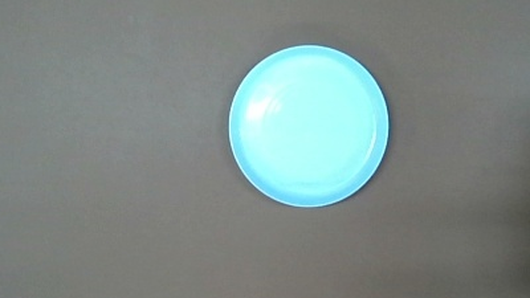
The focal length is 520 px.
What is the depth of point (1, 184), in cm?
64.6
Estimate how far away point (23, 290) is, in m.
0.665
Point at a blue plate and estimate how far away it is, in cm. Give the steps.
Position in the image: (310, 127)
Opposite edges: (308, 45), (308, 207)
Span in the image = 207 - 45 = 162 px
Actual span ≈ 18.6 cm
Depth = focal length · actual span / span in the image = 520 · 18.6 / 162 = 59.7 cm
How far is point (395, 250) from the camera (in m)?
0.631
